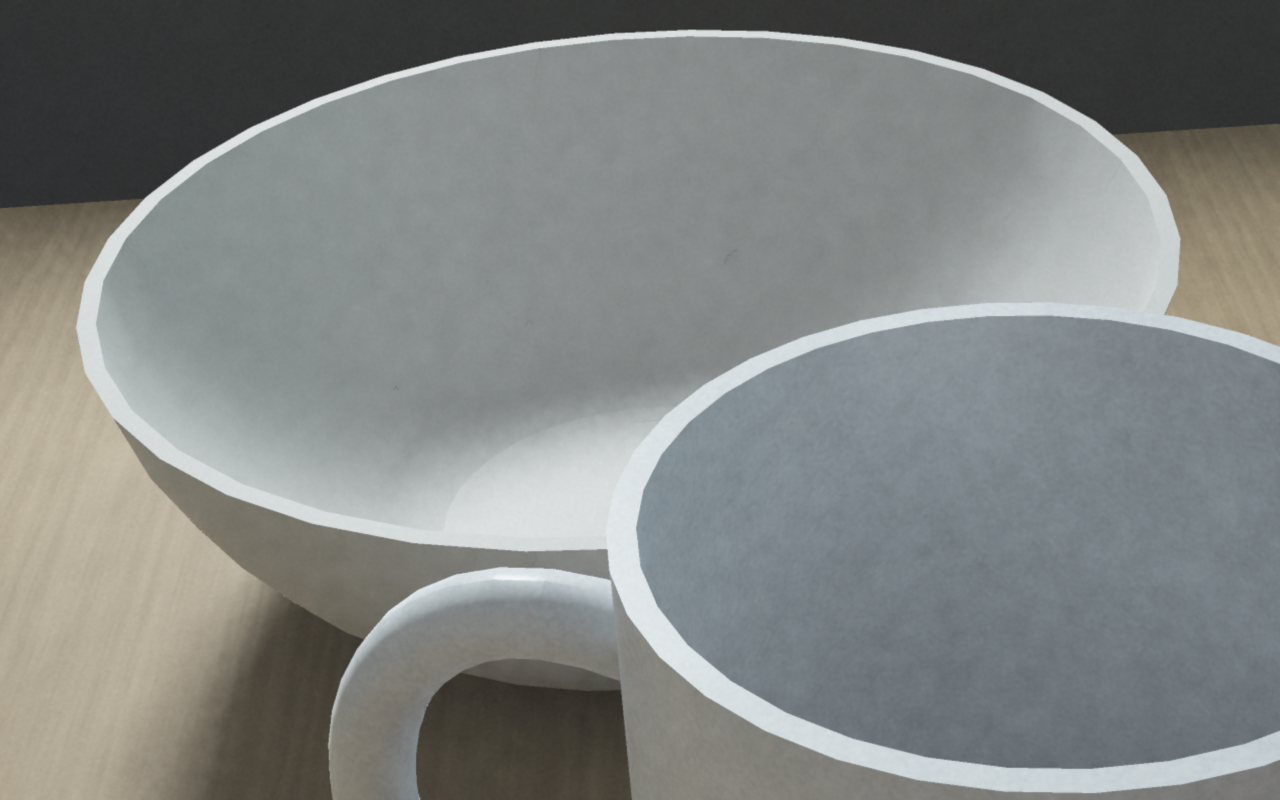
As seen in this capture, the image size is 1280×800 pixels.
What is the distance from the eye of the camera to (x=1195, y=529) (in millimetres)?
264

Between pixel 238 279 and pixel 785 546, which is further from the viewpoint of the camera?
pixel 238 279

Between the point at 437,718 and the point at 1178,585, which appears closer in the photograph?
the point at 1178,585

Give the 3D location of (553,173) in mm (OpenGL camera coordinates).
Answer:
(-17, 44, -444)

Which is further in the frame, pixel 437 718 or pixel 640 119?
pixel 640 119

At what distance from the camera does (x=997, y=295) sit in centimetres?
40.6

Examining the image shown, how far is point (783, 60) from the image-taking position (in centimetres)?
43.5

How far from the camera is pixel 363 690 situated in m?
0.249

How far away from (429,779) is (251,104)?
334 millimetres

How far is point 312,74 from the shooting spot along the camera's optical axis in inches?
25.00

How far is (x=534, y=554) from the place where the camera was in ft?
0.967

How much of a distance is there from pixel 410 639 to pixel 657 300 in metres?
0.203

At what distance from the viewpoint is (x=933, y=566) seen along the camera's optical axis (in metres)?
0.276

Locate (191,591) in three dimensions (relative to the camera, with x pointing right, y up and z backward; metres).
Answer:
(-0.077, -0.033, -0.393)

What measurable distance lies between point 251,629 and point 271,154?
3.55 inches

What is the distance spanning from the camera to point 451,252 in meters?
0.437

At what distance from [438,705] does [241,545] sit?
0.175 ft
